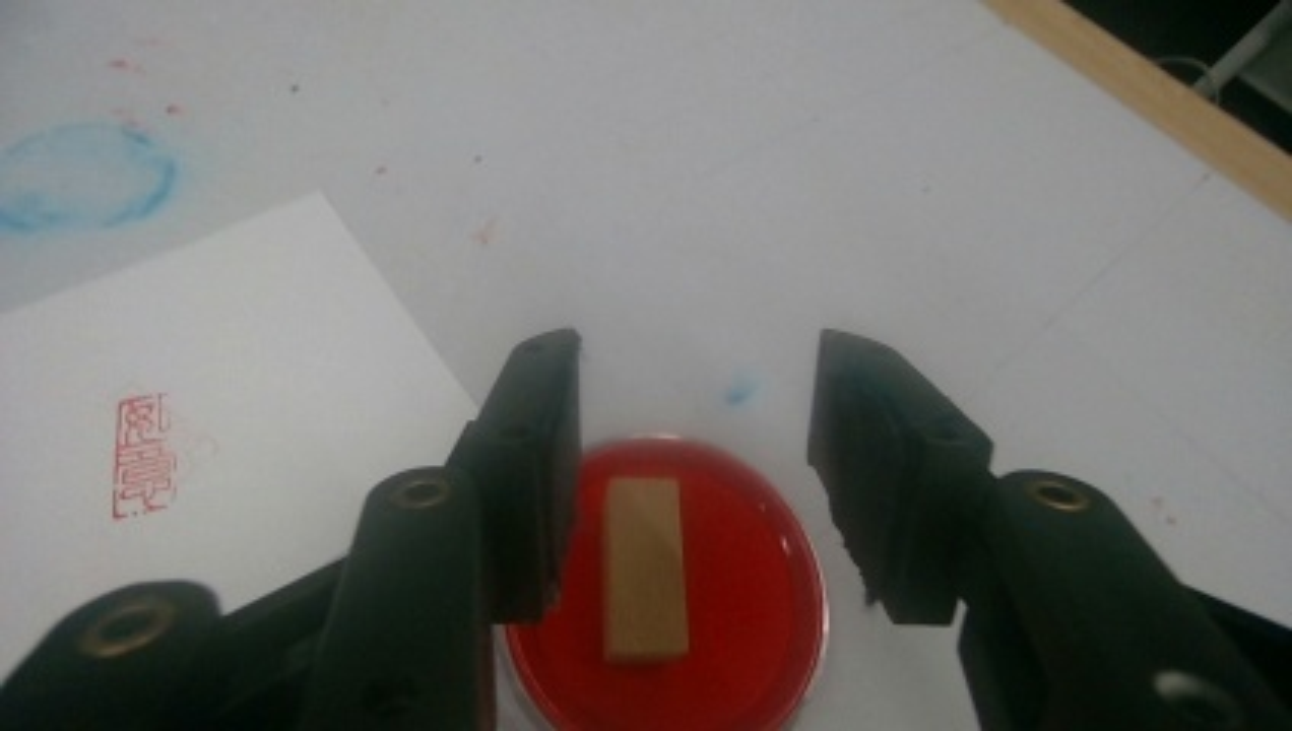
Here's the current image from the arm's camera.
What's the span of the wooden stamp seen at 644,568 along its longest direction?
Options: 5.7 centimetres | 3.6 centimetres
3.6 centimetres
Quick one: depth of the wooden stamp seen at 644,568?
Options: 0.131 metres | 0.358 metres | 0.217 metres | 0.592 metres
0.131 metres
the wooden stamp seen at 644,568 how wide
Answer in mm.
16 millimetres
